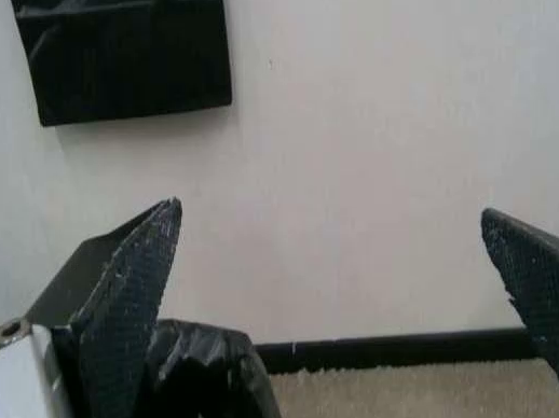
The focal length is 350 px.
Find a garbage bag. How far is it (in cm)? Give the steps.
Position in the image: (121, 23)
Edges: (20, 35), (223, 14)
Apparent span = √((223 - 20)² + (35 - 14)²) = 204 px
True span ≈ 30.5 cm
Distance from the camera = focal length × true span / apparent span = 350 × 30.5 / 204 = 52.3 cm
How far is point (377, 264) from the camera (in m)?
0.620
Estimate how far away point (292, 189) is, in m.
0.587
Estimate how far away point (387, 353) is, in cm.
67.0
